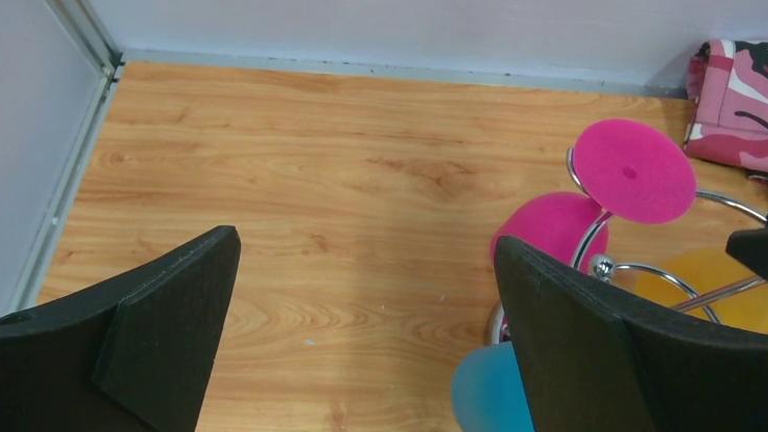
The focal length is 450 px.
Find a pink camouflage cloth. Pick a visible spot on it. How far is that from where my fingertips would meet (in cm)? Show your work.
Where the fingertips would meet: at (365, 243), depth ≈ 14.9 cm
Pink camouflage cloth: at (742, 78), depth ≈ 54.0 cm
Forward = object depth - fingertip depth = 54.0 - 14.9 = 39.1 cm
Right of the fingertips ≈ 45.9 cm
Down from the fingertips ≈ -15.1 cm
Total distance = sqrt(forward^2 + right^2 + down^2) = sqrt(39.1^2 + 45.9^2 + (-15.1)^2) = 62.2 cm
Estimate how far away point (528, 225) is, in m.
0.358
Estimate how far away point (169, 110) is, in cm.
57.2
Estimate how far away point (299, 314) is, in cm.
46.4
